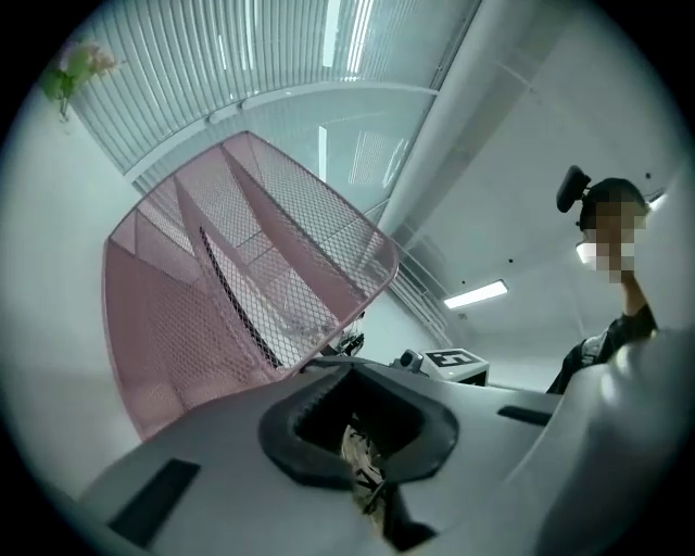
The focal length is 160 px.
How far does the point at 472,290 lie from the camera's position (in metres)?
2.082

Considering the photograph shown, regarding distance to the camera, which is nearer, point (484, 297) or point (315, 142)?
point (315, 142)

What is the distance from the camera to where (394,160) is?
3.684 feet

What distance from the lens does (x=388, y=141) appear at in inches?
34.58

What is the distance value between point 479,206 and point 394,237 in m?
1.958

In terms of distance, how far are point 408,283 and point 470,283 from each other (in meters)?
1.249

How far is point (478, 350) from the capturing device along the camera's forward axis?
2.823m

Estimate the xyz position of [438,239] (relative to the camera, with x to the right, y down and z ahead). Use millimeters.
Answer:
(1582, -755, 2724)

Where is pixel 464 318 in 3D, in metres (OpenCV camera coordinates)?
(2.194, 0.733, 2.769)

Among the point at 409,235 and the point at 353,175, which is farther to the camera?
the point at 409,235

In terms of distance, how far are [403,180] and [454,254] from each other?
5.925ft

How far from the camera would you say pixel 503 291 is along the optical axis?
1653 mm

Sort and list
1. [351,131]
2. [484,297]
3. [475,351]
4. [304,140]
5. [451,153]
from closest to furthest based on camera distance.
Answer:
[304,140] → [351,131] → [451,153] → [484,297] → [475,351]

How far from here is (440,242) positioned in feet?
8.944

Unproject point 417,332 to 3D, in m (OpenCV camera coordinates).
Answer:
(1.607, 1.256, 3.702)

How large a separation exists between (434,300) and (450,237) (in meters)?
1.592

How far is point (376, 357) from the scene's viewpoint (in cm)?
334.7

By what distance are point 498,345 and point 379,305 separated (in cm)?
267.9

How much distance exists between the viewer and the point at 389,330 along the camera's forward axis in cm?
360.8

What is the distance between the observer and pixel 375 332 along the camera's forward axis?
353.3 cm

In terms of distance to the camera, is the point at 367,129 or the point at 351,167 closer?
the point at 367,129

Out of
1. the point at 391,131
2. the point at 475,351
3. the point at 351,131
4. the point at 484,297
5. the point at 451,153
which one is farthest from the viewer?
the point at 475,351

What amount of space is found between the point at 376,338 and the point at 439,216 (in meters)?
2.730
